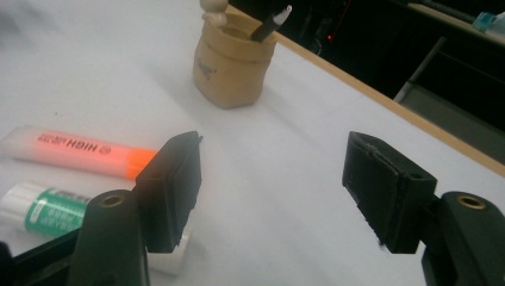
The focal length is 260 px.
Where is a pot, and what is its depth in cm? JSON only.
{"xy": [232, 66], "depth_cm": 24.7}
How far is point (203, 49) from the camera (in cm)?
26.1
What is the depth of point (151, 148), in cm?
21.2
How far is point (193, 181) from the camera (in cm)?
9.0
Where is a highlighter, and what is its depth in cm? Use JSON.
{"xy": [76, 153], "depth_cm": 17.5}
